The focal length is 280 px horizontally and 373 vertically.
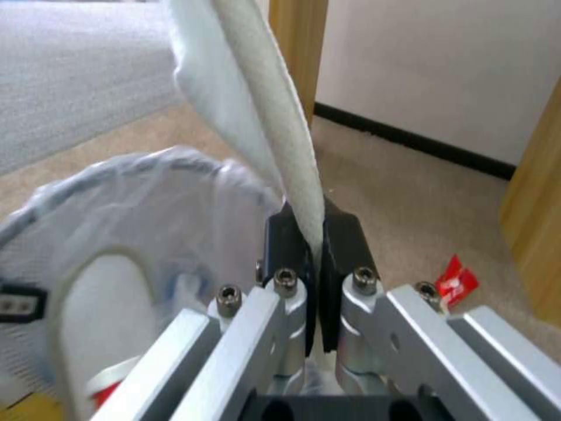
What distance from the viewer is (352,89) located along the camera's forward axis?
123.4cm

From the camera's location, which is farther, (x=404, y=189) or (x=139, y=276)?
(x=404, y=189)

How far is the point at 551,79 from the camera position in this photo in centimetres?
96.0

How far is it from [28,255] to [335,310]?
0.726 feet

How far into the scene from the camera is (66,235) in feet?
0.689

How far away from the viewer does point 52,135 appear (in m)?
0.894

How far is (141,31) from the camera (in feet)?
7.081

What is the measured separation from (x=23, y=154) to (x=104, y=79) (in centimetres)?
62.0

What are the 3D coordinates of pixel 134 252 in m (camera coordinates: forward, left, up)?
(0.235, 0.121, -0.027)

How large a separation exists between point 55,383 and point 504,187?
1.303 meters

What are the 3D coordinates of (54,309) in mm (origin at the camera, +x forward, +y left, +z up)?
(212, 170, -56)

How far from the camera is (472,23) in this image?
1.000m

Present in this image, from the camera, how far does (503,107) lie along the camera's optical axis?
103.6 centimetres

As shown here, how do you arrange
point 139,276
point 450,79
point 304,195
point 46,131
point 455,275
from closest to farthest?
point 304,195 < point 139,276 < point 455,275 < point 46,131 < point 450,79

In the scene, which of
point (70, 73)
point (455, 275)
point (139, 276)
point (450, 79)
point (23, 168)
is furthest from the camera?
point (70, 73)

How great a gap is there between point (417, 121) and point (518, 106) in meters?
0.335

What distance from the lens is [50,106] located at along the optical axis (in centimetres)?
104.5

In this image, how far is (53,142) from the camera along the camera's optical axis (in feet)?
2.828

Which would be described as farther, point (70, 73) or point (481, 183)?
point (70, 73)

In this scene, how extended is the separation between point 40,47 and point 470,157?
2.189 meters

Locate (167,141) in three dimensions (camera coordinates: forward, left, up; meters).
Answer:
(0.961, 0.381, 0.176)

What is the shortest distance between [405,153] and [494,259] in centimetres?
50.4

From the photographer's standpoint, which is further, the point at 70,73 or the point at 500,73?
the point at 70,73
